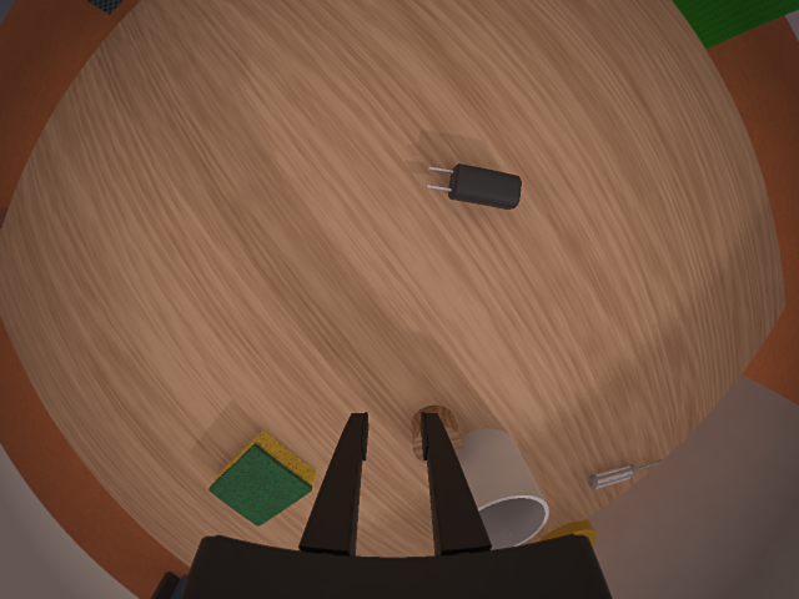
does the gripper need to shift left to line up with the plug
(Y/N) N.
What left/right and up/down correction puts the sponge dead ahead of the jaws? Left: 4.7 inches, down: 5.6 inches.
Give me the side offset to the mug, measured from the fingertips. Right: 2.8 inches.
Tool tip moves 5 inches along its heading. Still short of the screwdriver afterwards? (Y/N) N.
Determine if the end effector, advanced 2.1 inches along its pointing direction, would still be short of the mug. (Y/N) N.
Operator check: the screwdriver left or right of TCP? Right.
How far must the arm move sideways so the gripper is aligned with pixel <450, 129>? Right: 1.6 inches.
